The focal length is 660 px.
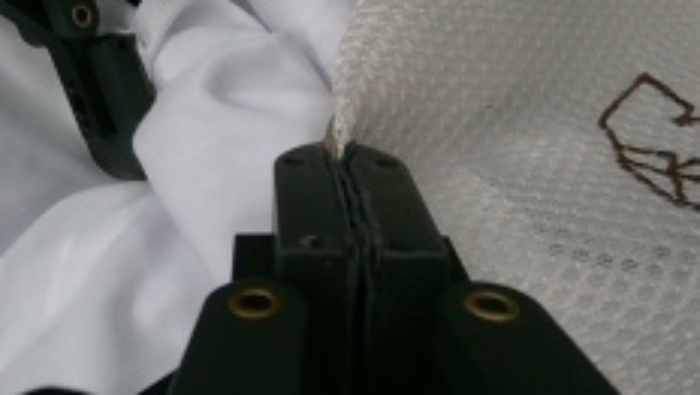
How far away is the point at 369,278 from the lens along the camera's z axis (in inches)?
3.12

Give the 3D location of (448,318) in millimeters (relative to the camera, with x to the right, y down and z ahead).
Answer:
(10, 12, 71)

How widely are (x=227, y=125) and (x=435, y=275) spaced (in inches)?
3.11

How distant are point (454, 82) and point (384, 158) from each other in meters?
0.059

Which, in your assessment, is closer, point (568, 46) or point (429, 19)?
point (429, 19)

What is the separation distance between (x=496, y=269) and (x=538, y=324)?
83 millimetres

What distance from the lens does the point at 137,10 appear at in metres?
0.168

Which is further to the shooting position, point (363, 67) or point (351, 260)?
point (363, 67)

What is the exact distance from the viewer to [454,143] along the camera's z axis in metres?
0.163

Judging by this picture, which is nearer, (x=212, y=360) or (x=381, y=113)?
(x=212, y=360)

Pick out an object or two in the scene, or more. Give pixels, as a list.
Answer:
- mesh laundry bag (653,88)

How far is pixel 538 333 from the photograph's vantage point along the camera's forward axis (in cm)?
6.9

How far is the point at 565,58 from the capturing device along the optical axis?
0.183m

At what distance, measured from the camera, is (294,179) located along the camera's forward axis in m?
0.094

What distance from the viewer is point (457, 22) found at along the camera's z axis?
15.7cm

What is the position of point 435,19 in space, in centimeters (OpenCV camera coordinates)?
(1.9, -4.1, 15.1)

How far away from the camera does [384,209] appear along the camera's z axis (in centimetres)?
8.6

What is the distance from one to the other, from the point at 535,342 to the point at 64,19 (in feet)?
0.429
